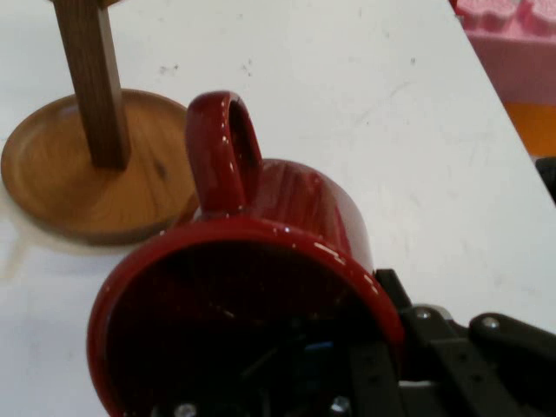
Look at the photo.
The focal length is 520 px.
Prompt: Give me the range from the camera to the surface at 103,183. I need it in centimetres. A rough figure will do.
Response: Approx. 37 cm

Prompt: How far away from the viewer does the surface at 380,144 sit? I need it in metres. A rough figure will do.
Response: Approx. 0.44 m

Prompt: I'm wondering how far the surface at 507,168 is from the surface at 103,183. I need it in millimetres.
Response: Approx. 315 mm

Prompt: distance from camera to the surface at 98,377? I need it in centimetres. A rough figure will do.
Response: Approx. 15 cm

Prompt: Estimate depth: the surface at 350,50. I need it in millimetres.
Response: Approx. 533 mm

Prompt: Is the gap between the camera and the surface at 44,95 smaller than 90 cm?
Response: Yes

